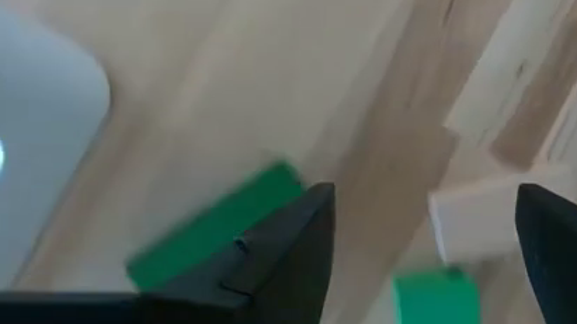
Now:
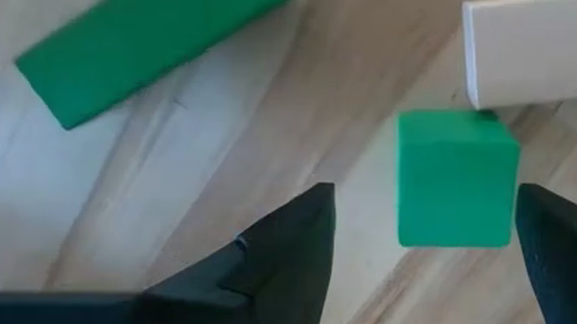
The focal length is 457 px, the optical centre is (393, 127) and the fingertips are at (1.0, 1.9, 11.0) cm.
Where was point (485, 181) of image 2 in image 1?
[459, 316]
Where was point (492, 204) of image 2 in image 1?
out of view
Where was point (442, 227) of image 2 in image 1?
out of view
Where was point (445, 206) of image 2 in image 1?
out of view
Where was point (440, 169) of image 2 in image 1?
[428, 310]
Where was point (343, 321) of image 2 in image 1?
out of view
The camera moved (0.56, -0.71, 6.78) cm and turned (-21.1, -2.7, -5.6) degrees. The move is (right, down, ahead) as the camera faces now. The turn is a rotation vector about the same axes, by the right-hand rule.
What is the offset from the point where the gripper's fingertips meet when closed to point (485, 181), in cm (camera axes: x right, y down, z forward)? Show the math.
Same point in image 1: (459, 316)
Lens distortion: small
Without the rotation = (459, 316) rotated by (21.1, 2.7, 5.6) degrees = (466, 145)
Disparity in y = 145 - 181 = -36 px
Pixels from centre = 145 - 127 = 18 px
Depth = (focal length * move down - pixels from centre * move ahead) / disparity = (457 * (-0.71) - 18 * 6.78) / (-36) = (-324.47 - 122.04) / (-36) = -446.51 / (-36) = 12.4 cm
Right of the camera = (x - centre x) * depth / focal length = (485 - 393) * 12.4 / 457 = 2.5 cm
Down from the camera = (y - centre y) * depth / focal length = (181 - 127) * 12.4 / 457 = 1.5 cm
Offset = (right, down, depth) - fingertips = (2.5, 1.5, 12.4) - (1.0, 1.9, 11.0) = (1.5, -0.4, 1.4) cm
Would the fingertips close on that exact spot? no
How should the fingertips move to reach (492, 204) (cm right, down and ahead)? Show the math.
Same point in image 1: out of view, so can't triangulate
Estimated depth ≈ 11.7 cm
Right of the camera = (x - centre x) * depth / focal length = (492 - 393) * 11.7 / 457 = 2.5 cm
Down from the camera = (y - centre y) * depth / focal length = (204 - 127) * 11.7 / 457 = 2.0 cm
Offset = (right, down, depth) - fingertips = (2.5, 2.0, 11.7) - (1.0, 1.9, 11.0) = (1.5, 0.1, 0.7) cm
Would the fingertips close on that exact spot? maybe
